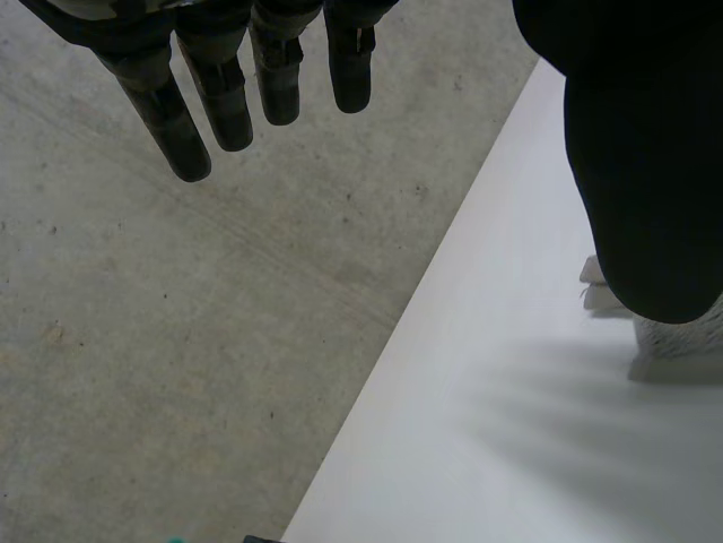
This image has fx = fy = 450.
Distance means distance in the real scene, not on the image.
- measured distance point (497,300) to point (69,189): 58.6 centimetres.
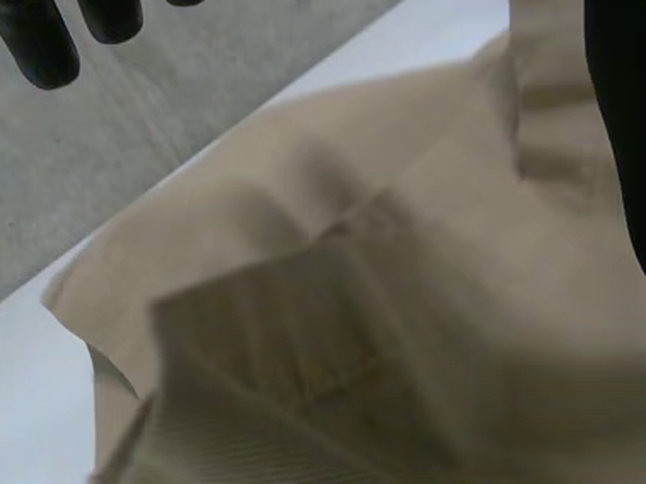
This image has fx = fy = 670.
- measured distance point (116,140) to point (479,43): 34.3 centimetres.
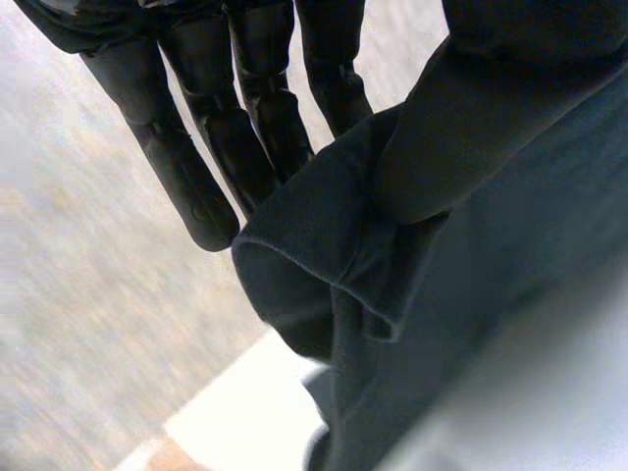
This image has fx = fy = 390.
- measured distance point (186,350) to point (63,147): 39.0 centimetres.
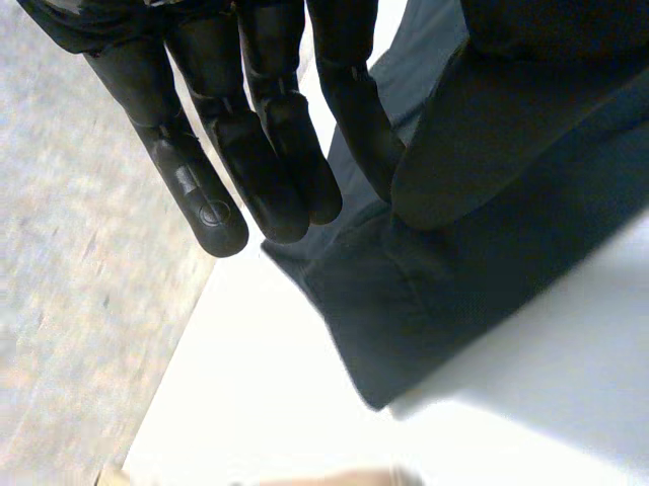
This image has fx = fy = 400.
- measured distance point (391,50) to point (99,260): 39.5 centimetres.
